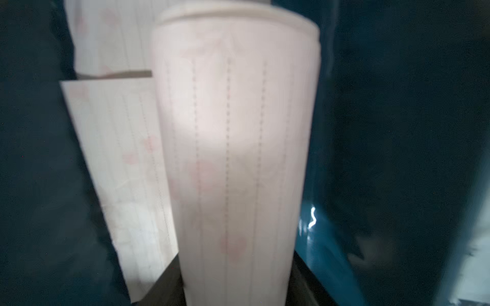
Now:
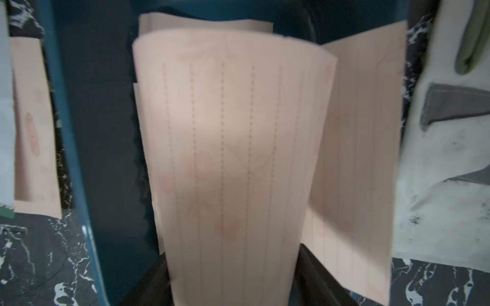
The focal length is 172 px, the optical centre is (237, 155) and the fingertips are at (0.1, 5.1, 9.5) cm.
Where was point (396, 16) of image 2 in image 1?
out of view
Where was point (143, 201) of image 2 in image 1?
[101, 241]
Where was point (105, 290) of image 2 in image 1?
out of view
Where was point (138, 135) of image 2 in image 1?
[81, 157]
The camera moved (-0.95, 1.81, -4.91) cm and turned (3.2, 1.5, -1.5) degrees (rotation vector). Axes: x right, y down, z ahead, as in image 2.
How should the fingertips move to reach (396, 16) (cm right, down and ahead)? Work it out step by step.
In image 1: out of view, so can't triangulate
Depth by eye ≈ 7.9 cm
Right of the camera ≈ 7.3 cm
Down from the camera ≈ -5.9 cm
From the fingertips = (right, down, depth) − fingertips = (7.3, -5.9, 7.9) − (0.1, 5.1, 9.5) = (7.2, -11.0, -1.6) cm
Between the fingers? no
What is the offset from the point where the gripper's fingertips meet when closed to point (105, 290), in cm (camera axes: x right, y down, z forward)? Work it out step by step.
In image 1: out of view, so can't triangulate
Depth by eye ≈ 10.7 cm
Right of the camera ≈ -8.3 cm
Down from the camera ≈ 7.9 cm
From the fingertips = (right, down, depth) − fingertips = (-8.3, 7.9, 10.7) − (0.1, 5.1, 9.5) = (-8.4, 2.8, 1.2) cm
Between the fingers? no
